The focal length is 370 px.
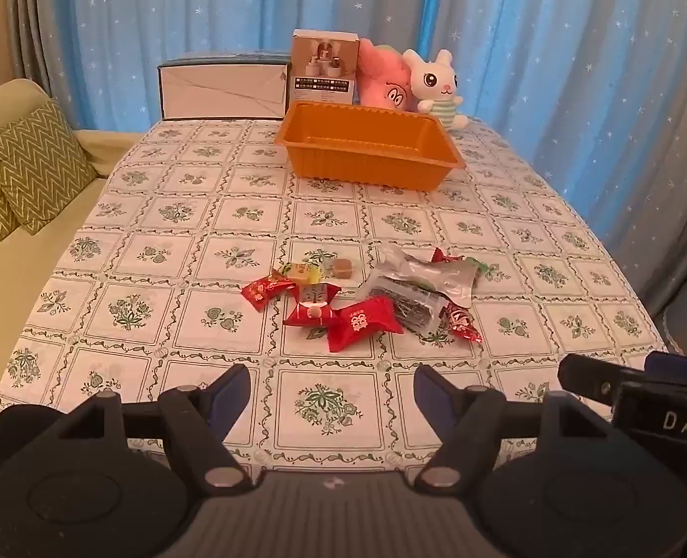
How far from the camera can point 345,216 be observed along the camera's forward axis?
1.605 feet

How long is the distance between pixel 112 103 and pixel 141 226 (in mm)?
1064

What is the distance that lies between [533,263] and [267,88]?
0.586 meters

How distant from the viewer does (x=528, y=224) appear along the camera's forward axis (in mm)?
535

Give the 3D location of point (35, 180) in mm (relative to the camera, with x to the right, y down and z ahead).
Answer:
(-988, -321, 855)

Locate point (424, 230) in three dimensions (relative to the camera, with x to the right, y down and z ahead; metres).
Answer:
(0.109, -0.066, 0.487)

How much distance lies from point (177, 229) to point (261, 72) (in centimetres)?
40.9

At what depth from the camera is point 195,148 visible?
0.588 m

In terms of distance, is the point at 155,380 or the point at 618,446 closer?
the point at 618,446

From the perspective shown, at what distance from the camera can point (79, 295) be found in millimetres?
333

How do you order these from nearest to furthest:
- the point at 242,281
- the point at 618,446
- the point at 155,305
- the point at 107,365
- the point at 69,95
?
1. the point at 618,446
2. the point at 107,365
3. the point at 155,305
4. the point at 242,281
5. the point at 69,95

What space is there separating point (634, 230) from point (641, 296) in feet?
0.933

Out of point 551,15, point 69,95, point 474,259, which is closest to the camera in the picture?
point 474,259

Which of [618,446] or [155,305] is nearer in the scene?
[618,446]

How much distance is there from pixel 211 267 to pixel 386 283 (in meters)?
0.192

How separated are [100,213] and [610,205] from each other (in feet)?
4.743

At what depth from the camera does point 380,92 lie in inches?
27.83

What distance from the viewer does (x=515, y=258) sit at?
46.8 cm

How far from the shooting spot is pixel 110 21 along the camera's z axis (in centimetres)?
85.6

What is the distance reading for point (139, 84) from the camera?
1037mm

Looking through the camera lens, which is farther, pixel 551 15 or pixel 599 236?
pixel 599 236

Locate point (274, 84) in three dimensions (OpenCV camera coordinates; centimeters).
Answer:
(-13.7, -39.1, 66.2)

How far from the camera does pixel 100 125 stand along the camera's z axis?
114.1 cm
